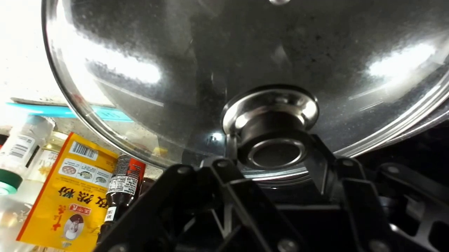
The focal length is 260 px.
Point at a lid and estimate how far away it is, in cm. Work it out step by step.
Location: (11, 179)
Endpoints: (11, 172), (11, 193)
Span in the image = 193 - 172 = 21 px
True span ≈ 2.8 cm
Distance from the camera = focal length × true span / span in the image = 260 × 2.8 / 21 = 34.7 cm
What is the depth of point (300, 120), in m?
0.156
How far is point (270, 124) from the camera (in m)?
0.147
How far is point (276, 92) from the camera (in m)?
0.156
